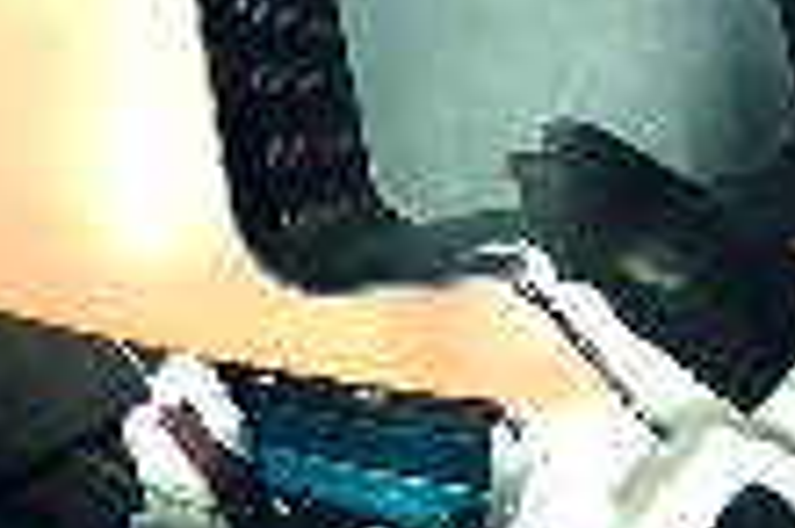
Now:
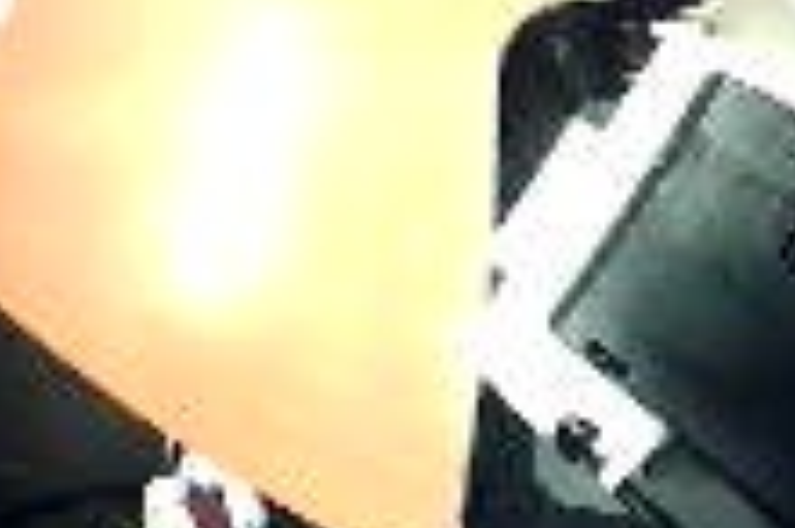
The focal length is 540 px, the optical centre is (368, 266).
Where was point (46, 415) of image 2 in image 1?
[38, 403]
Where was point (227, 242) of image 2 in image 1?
[53, 104]
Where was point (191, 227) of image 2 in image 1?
[23, 109]
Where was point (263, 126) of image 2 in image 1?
out of view
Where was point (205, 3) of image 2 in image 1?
out of view
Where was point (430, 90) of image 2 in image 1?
out of view
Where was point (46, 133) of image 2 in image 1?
out of view
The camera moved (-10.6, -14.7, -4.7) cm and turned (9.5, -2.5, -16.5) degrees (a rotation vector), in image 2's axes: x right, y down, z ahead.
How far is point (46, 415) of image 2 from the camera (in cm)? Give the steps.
Match in image 1: (38, 403)
Lens distortion: too large to triangulate
Depth ~ 226.9 cm
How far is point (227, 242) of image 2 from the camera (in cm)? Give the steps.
Match in image 1: (53, 104)
Lens distortion: too large to triangulate
Depth ~ 62.2 cm
